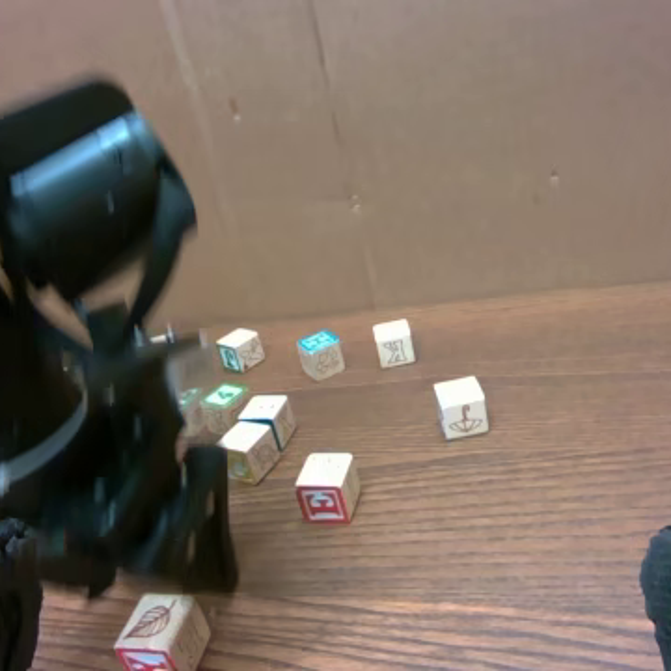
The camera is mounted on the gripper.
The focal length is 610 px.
Operator: Estimate how far from the lens the cube at x=161, y=643 is. (in inches) Reply in plain English.
Robot: About 10.9 inches.
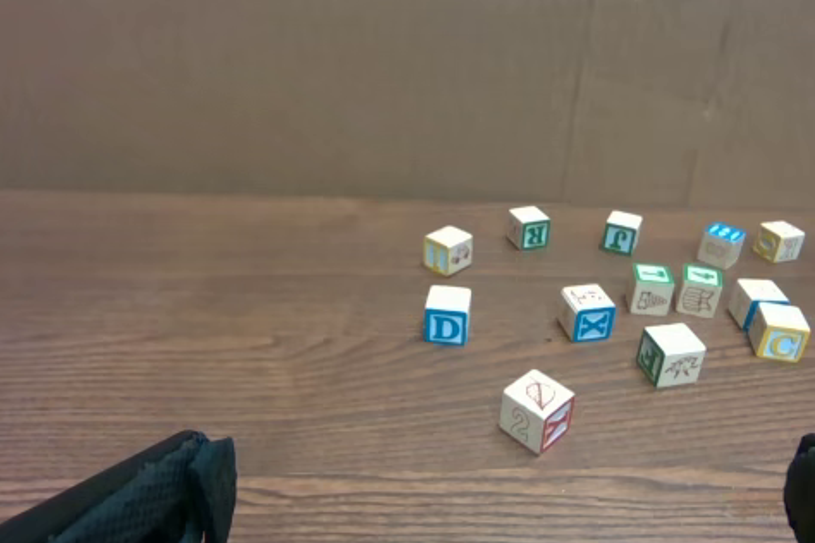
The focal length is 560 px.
Operator: Estimate how far from the lens the blue-edged cube at x=447, y=299 is. (in inches) Reply in plain English.
Robot: About 15.6 inches.
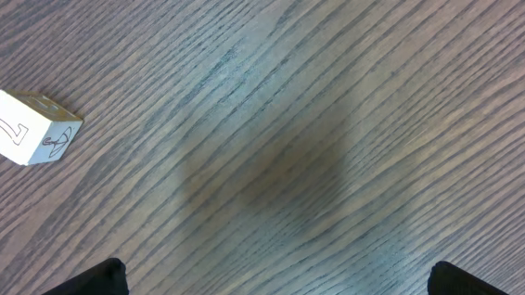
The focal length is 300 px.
Operator: Estimate how far from the lens the cube at x=34, y=128 is. (in inches) Reply in plain English.
Robot: About 6.2 inches.
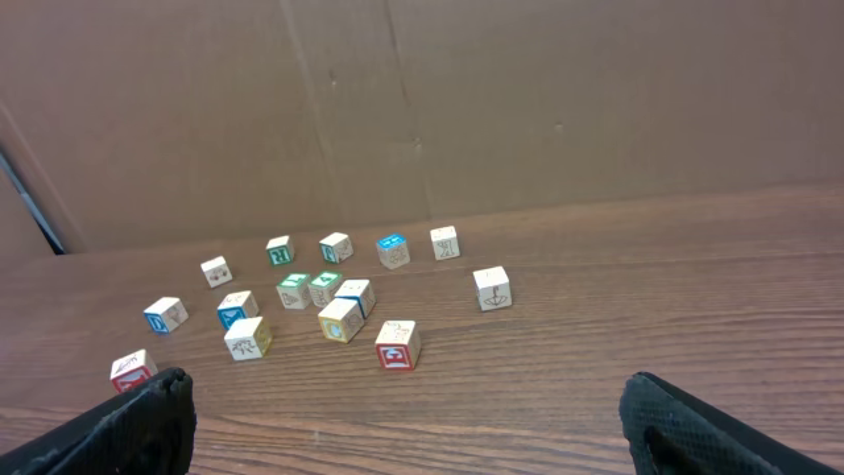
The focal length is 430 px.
Operator: Estimate how far from the lens the blue-edged cube at x=239, y=308 is. (in inches) Reply in plain English.
Robot: About 18.6 inches.
